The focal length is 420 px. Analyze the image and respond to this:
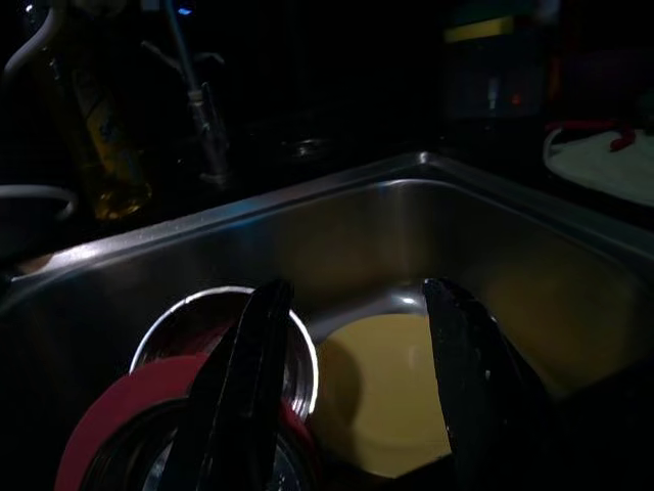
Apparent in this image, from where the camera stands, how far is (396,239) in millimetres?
512

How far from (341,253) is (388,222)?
2.72 inches

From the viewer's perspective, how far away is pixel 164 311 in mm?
464

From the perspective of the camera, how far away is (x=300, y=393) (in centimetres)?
35.6

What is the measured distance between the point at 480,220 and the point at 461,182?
2.14 inches

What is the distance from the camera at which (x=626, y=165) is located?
335 millimetres

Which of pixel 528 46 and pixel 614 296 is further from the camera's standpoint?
pixel 528 46

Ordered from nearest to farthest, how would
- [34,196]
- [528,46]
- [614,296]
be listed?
[614,296] < [34,196] < [528,46]

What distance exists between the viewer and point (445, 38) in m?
0.537

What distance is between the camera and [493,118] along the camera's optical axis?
1.813 ft

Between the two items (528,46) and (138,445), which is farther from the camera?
(528,46)

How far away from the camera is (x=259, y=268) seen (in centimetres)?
49.1

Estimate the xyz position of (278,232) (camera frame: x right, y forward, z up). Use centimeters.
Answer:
(-5.8, 48.3, 1.1)

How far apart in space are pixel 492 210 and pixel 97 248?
1.361 feet

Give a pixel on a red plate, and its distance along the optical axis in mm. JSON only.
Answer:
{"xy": [112, 410], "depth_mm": 312}

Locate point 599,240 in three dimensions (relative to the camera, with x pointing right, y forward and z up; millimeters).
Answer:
(205, 309, 1)

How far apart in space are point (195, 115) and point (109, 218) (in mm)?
154

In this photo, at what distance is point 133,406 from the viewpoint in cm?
30.7
